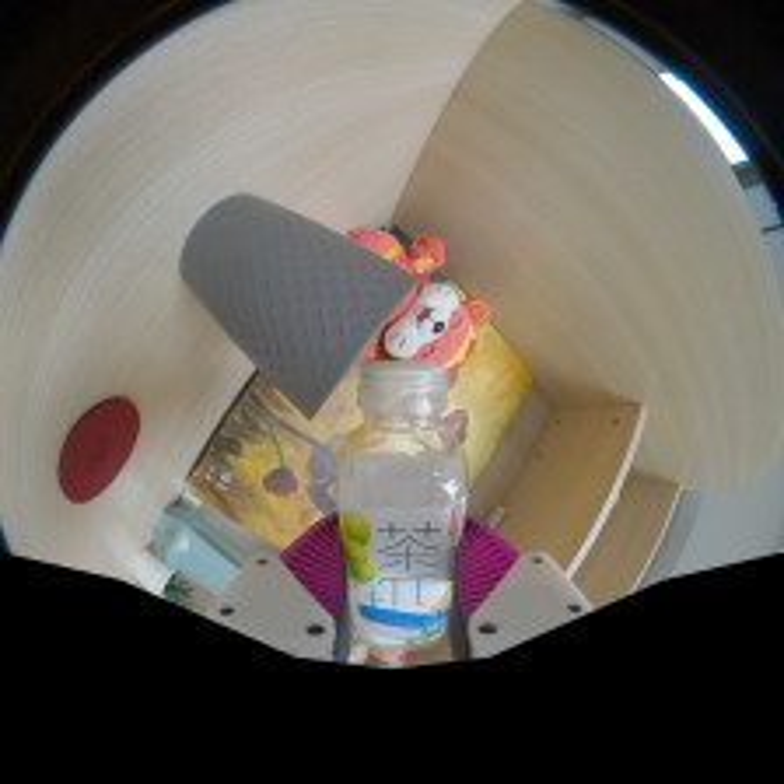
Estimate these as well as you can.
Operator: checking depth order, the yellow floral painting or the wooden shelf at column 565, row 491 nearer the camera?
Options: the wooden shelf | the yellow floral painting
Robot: the yellow floral painting
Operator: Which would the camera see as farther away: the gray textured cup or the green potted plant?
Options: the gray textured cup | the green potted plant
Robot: the green potted plant
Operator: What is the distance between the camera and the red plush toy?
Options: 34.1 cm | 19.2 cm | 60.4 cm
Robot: 34.1 cm
